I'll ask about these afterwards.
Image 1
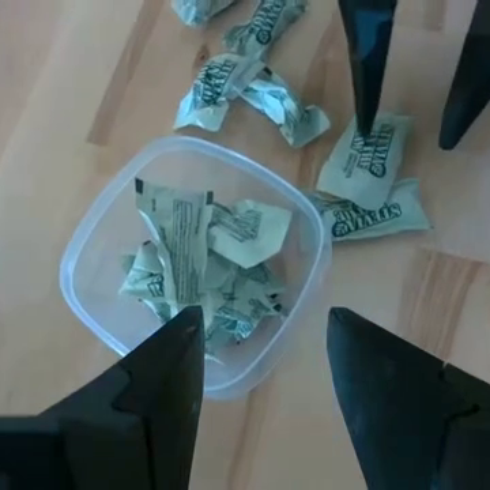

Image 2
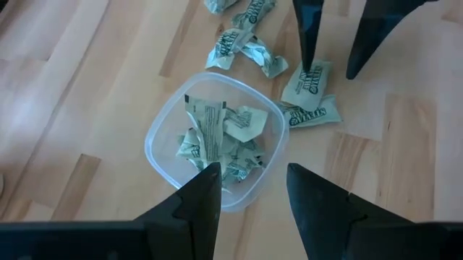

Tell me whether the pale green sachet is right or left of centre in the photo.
Right.
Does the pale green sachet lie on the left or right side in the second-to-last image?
Right.
